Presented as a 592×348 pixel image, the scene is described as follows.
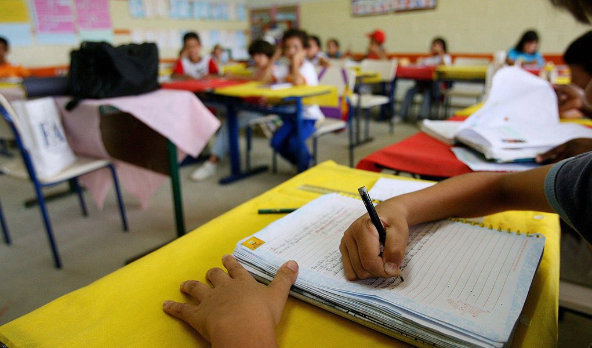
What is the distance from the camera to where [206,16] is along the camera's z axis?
6.92 meters

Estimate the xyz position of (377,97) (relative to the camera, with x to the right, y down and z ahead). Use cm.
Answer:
(89, -83, 413)

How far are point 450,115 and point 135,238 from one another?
477 centimetres

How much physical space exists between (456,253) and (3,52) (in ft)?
18.1

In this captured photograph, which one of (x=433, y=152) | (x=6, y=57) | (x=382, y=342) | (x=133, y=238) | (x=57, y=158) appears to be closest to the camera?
(x=382, y=342)

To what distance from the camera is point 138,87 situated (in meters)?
1.83

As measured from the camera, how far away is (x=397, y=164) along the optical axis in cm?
106

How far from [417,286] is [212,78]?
11.4 ft

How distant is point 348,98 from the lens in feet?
10.3

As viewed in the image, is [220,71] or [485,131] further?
[220,71]

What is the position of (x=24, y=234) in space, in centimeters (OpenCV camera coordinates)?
(-156, 35, 218)

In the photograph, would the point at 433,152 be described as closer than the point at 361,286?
No

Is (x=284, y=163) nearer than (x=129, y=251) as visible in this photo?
No

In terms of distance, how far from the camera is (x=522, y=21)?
205 inches

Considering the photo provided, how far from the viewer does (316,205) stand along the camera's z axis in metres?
0.69

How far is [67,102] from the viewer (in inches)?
67.9

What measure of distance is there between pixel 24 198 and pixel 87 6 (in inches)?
149

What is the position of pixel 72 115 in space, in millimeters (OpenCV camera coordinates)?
(-1039, -274, 1761)

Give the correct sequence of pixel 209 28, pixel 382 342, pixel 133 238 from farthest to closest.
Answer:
pixel 209 28
pixel 133 238
pixel 382 342

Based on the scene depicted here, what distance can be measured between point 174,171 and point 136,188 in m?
0.58

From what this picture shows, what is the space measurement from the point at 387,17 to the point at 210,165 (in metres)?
4.71

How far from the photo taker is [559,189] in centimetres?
48

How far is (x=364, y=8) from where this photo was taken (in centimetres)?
660
